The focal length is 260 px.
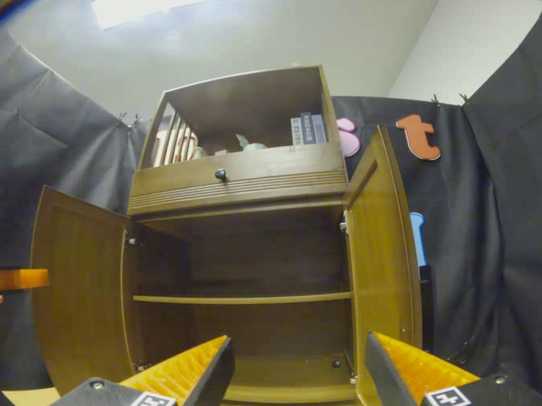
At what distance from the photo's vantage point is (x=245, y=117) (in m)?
1.08

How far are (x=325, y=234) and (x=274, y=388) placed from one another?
0.59 meters

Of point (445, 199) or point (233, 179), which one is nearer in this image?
point (233, 179)

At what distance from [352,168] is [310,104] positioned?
36.2 cm

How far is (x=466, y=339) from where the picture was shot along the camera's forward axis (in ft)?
2.15

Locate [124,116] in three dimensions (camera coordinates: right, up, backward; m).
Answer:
(-0.824, 0.567, -1.186)

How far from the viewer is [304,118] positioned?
946 millimetres

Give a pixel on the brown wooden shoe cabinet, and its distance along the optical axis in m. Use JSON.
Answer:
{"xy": [244, 179], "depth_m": 0.607}

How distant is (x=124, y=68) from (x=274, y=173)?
7.809 ft

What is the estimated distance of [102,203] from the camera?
2.994 feet

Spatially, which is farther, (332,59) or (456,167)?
(332,59)

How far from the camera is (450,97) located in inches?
48.76

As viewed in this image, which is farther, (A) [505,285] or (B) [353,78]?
(B) [353,78]

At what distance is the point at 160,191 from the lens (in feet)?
2.03

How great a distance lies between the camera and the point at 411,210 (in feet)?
3.08

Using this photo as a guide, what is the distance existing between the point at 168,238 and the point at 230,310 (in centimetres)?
35.1

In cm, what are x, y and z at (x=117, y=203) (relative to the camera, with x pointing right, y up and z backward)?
(-67.4, 1.7, -97.7)

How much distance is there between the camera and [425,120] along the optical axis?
109.3cm
